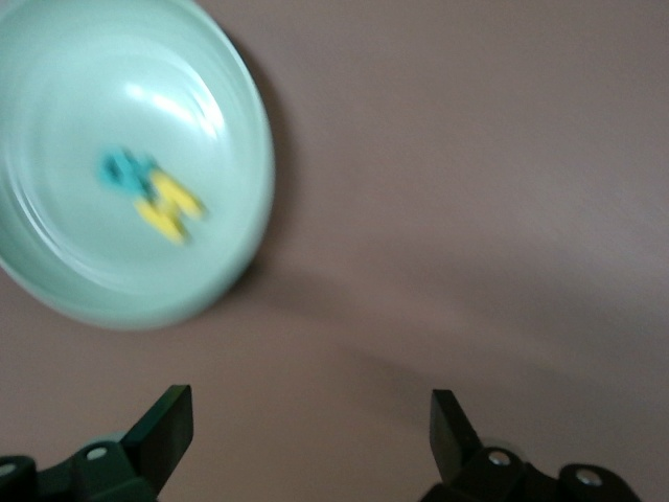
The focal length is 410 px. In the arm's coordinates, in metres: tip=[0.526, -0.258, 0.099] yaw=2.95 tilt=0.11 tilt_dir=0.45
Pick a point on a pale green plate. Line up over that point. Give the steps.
Pale green plate: at (138, 75)
Where the gripper would land: (336, 326)
Offset right in the picture ≈ -0.116 m
Offset up in the picture ≈ 0.159 m
Picture right, in the arm's axes = (cos(yaw), sin(yaw)) = (cos(2.95), sin(2.95)) = (-0.982, 0.190)
Picture up, in the arm's axes = (-sin(yaw), cos(yaw)) = (-0.190, -0.982)
Move = offset right · picture right + offset up · picture up = -0.116 · (-0.982, 0.190) + 0.159 · (-0.190, -0.982) = (0.084, -0.178) m
Goal = tip + move = (0.526, -0.258) + (0.084, -0.178) = (0.610, -0.436) m
Distance to move = √(0.084² + (-0.178)²) = 0.197 m
Lined up before moving (within 0.02 m)? 0.197 ≥ 0.02, so no
